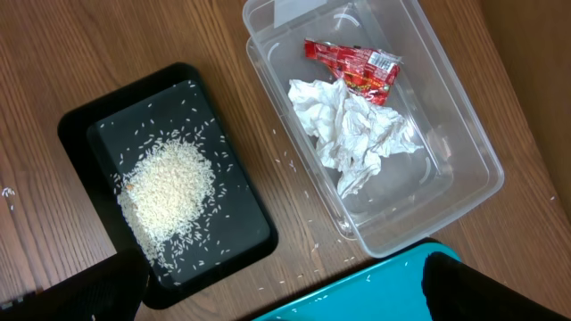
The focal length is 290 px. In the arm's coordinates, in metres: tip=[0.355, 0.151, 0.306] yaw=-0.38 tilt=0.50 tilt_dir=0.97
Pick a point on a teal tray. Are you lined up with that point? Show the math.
Teal tray: pixel (377, 294)
Going straight down, the gripper lands at: (259, 193)
Error right in the picture ≈ 0.170 m
Error up in the picture ≈ -0.145 m
Picture right, in the arm's axes = (cos(yaw), sin(yaw)) = (cos(-0.38), sin(-0.38)) = (0.929, -0.371)
Picture up, in the arm's axes = (-sin(yaw), cos(yaw)) = (0.371, 0.929)
Move = error right × picture right + error up × picture up = 0.170 × (0.929, -0.371) + (-0.145) × (0.371, 0.929) = (0.104, -0.198) m
Goal = tip + move = (0.355, 0.151) + (0.104, -0.198) = (0.459, -0.047) m
Length of the move = √(0.104² + (-0.198)²) = 0.224 m
Lined up (within 0.02 m)? 0.224 ≥ 0.02, so no
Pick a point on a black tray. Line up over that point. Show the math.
Black tray: pixel (100, 126)
Going straight down, the gripper lands at: (259, 193)
Error right in the picture ≈ -0.215 m
Error up in the picture ≈ 0.091 m
Picture right, in the arm's axes = (cos(yaw), sin(yaw)) = (cos(-0.38), sin(-0.38)) = (0.929, -0.371)
Picture up, in the arm's axes = (-sin(yaw), cos(yaw)) = (0.371, 0.929)
Move = error right × picture right + error up × picture up = -0.215 × (0.929, -0.371) + 0.091 × (0.371, 0.929) = (-0.166, 0.164) m
Goal = tip + move = (0.355, 0.151) + (-0.166, 0.164) = (0.189, 0.315) m
Length of the move = √((-0.166)² + 0.164²) = 0.233 m
Already lined up (within 0.02 m)? 0.233 ≥ 0.02, so no
